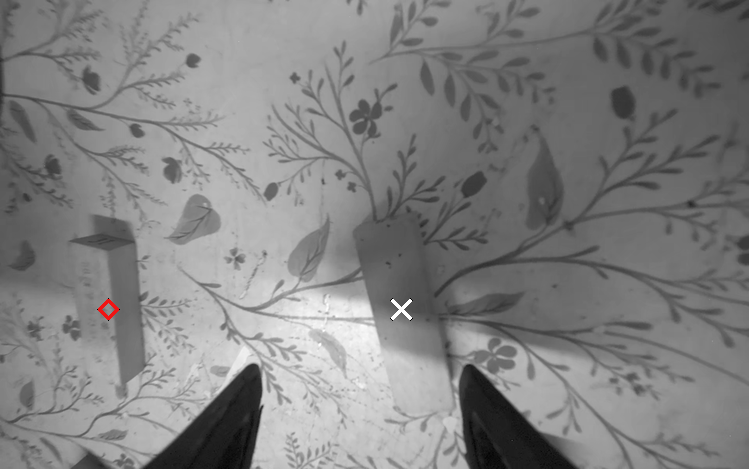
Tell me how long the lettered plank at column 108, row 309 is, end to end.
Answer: about 7.9 centimeters
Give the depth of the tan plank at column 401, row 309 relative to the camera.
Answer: about 10.2 centimeters
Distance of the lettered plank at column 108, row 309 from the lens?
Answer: about 13.5 centimeters
